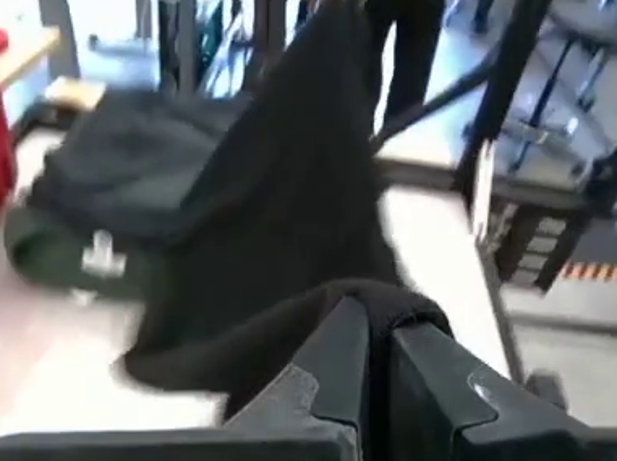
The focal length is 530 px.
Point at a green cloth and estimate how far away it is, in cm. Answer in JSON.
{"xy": [47, 251], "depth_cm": 58.5}
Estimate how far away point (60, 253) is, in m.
0.587
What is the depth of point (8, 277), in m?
0.613
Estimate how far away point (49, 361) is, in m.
0.536
